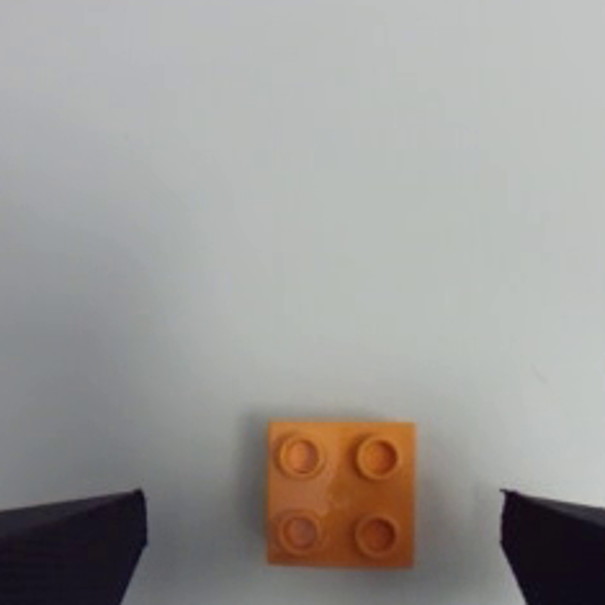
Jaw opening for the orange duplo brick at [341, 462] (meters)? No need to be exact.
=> 0.03m
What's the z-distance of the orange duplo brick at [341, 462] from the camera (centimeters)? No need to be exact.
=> The depth is 12cm.
